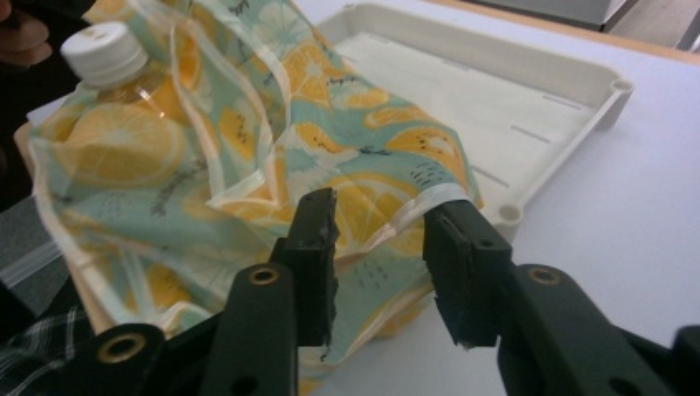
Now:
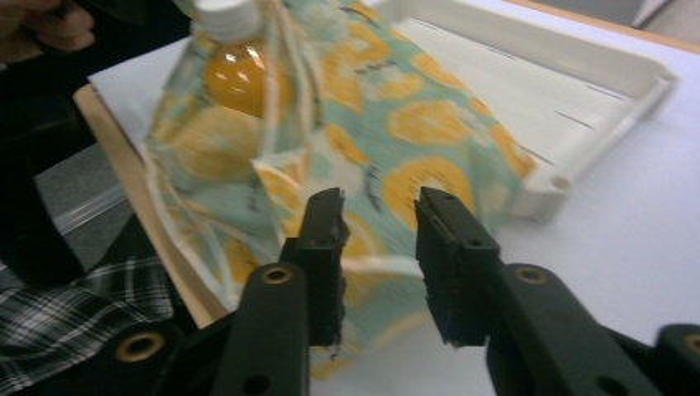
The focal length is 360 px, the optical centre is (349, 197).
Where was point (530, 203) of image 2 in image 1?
hidden
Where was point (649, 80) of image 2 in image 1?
[604, 87]
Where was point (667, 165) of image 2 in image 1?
[627, 179]
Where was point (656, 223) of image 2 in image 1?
[617, 246]
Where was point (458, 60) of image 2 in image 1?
[410, 75]
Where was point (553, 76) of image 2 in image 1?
[508, 87]
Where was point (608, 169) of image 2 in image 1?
[566, 186]
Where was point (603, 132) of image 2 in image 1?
[560, 146]
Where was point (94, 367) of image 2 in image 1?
on the gripper
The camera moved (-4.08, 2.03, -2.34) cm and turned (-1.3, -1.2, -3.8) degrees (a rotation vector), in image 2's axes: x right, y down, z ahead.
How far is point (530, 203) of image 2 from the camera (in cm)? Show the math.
In image 1: hidden, so can't triangulate
Estimated depth: about 25.2 cm
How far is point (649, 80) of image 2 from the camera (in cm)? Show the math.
In image 1: (604, 87)
Lens distortion: small
Without the rotation = (604, 87) rotated by (1.3, 1.2, 3.8) degrees = (624, 94)
Shift in x = 624 - 649 = -25 px
Pixels from centre = 624 - 349 = 275 px
Depth = (focal length * move right - pixels from centre * move ahead) / shift = (360 * (-4.08) - 275 * (-2.34)) / (-25) = (-1468.8 - (-643.5)) / (-25) = -825.3 / (-25) = 33.0 cm
